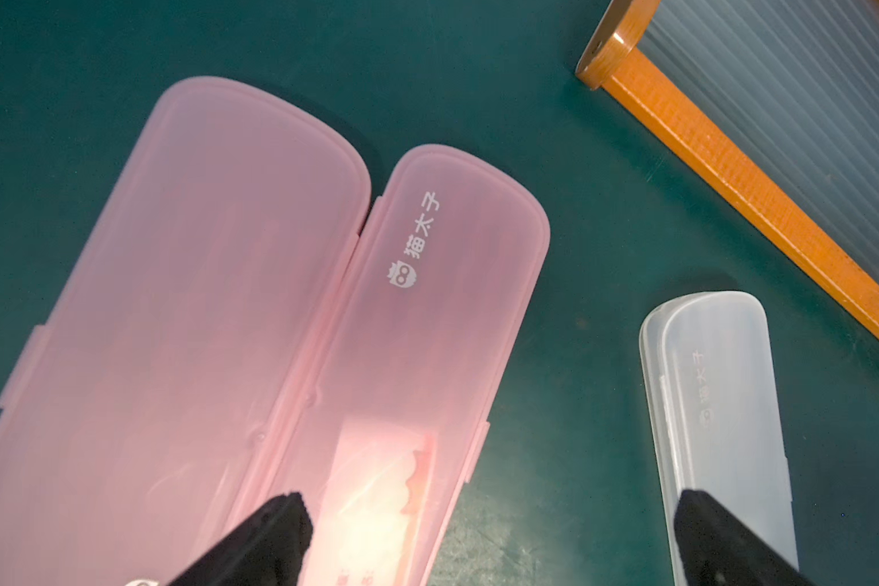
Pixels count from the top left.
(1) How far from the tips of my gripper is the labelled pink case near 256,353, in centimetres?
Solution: 10.6 cm.
